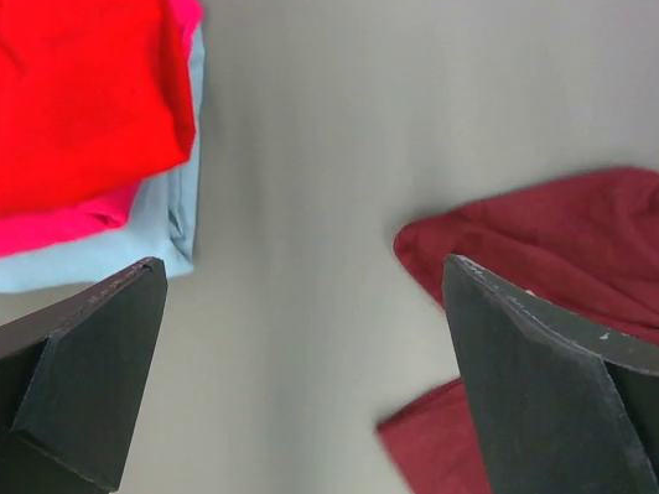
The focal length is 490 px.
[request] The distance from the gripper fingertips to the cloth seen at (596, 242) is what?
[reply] 264 millimeters, roughly.
